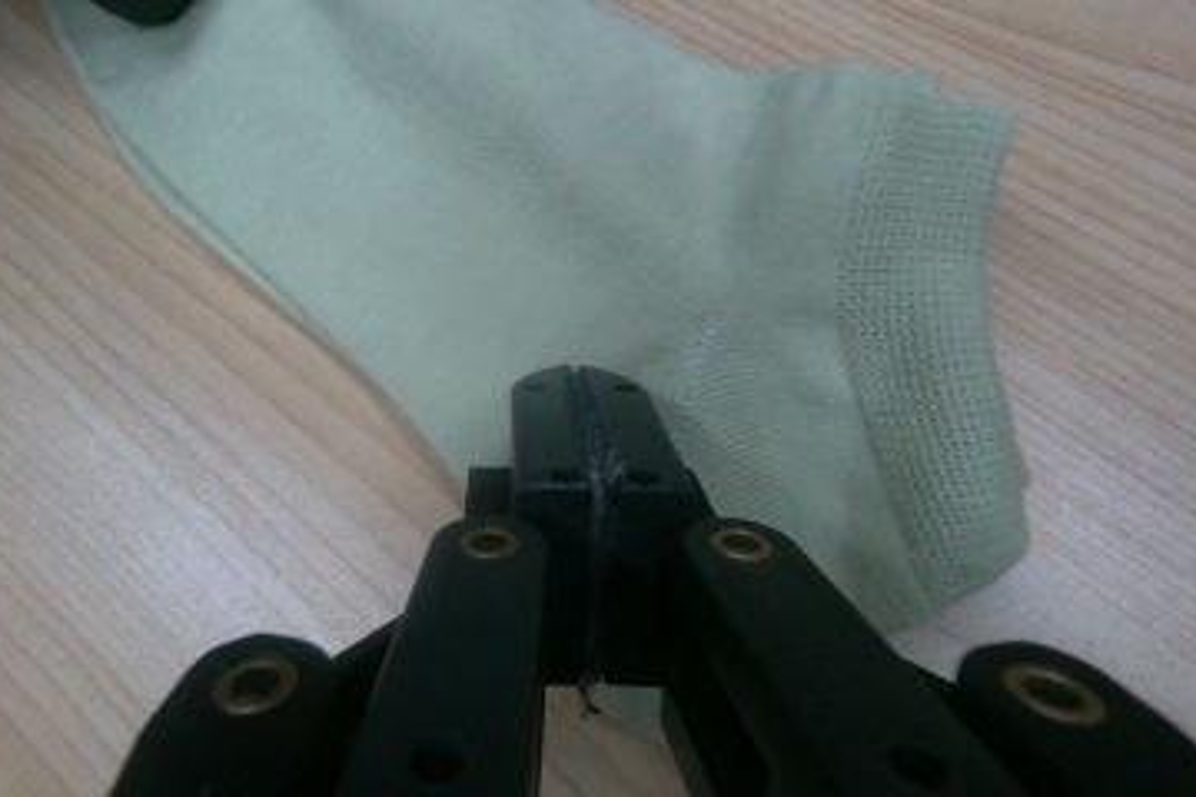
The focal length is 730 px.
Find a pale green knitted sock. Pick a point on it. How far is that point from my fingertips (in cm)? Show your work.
Where the fingertips would meet: pixel (557, 440), depth ≈ 11.2 cm
Pale green knitted sock: pixel (519, 194), depth ≈ 12.7 cm
Ahead = object depth − fingertip depth = 12.7 − 11.2 = 1.5 cm
Right of the fingertips ≈ -0.5 cm
Down from the fingertips ≈ -4.2 cm
Straight-line distance = √(ahead² + right² + down²) = √(1.5² + (-0.5)² + (-4.2)²) = 4.5 cm
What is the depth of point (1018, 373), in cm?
11.2
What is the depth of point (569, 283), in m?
0.122
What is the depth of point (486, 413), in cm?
11.8
